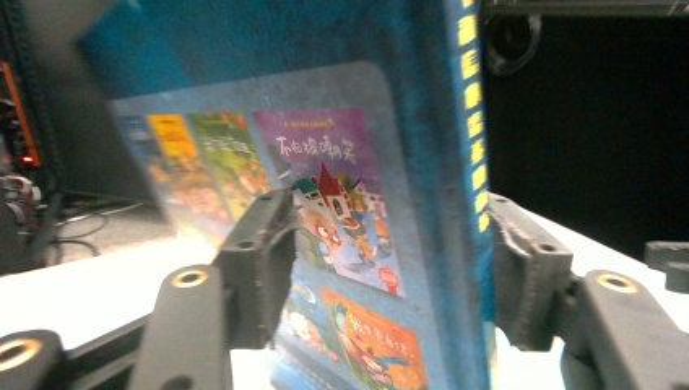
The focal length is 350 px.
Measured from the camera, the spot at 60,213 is 167.4 cm away.
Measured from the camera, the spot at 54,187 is 167.7 cm away.
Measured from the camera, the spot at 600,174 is 121.0 cm away.
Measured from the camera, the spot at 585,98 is 121.9 cm away.
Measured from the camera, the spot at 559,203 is 134.5 cm away.
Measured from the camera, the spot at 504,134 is 151.8 cm away.
